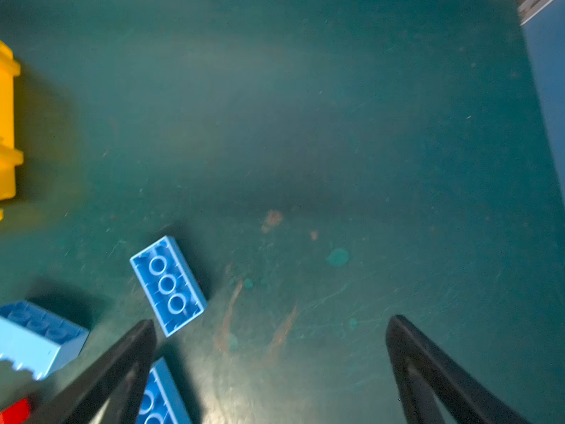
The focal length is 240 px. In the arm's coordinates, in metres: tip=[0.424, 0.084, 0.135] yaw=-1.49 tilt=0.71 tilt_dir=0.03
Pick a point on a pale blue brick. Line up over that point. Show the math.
Pale blue brick: pixel (24, 337)
Spot straight below the gripper: (253, 294)
Gap right in the image: about -0.161 m
Gap up in the image: about -0.023 m
Image right, in the arm's axes = (cos(yaw), sin(yaw)) = (cos(-1.49), sin(-1.49)) = (0.081, -0.997)
Image up, in the arm's axes = (-sin(yaw), cos(yaw)) = (0.997, 0.081)
Move = gap right * image right + gap up * image up = -0.161 * (0.081, -0.997) + (-0.023) * (0.997, 0.081) = (-0.036, 0.159) m
Goal = tip + move = (0.424, 0.084) + (-0.036, 0.159) = (0.388, 0.243) m
Distance to move = sqrt((-0.036)^2 + 0.159^2) = 0.163 m
Already lined up (within 0.02 m)? 0.163 >= 0.02, so no
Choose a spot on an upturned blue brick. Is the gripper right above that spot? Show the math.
Upturned blue brick: pixel (168, 287)
Spot straight below the gripper: (253, 294)
Gap right in the image: about -0.068 m
Gap up in the image: about 0.007 m
Image right, in the arm's axes = (cos(yaw), sin(yaw)) = (cos(-1.49), sin(-1.49)) = (0.081, -0.997)
Image up, in the arm's axes = (-sin(yaw), cos(yaw)) = (0.997, 0.081)
Move = gap right * image right + gap up * image up = -0.068 * (0.081, -0.997) + 0.007 * (0.997, 0.081) = (0.001, 0.068) m
Goal = tip + move = (0.424, 0.084) + (0.001, 0.068) = (0.425, 0.152) m
Distance to move = sqrt(0.001^2 + 0.068^2) = 0.068 m
Lined up (within 0.02 m)? 0.068 >= 0.02, so no
